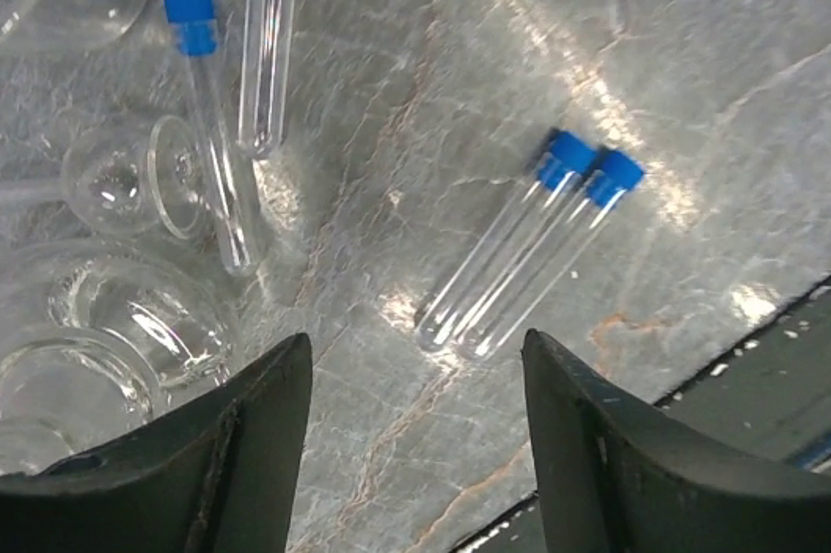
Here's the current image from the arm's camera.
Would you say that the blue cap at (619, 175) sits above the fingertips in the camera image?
Yes.

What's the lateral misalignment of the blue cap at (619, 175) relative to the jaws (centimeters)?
Approximately 6.2 cm to the right.

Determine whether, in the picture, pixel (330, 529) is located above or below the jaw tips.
Pixel (330, 529) appears below the jaw tips in the picture.

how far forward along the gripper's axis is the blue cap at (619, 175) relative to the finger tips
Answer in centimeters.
That'd be 6.2 cm.

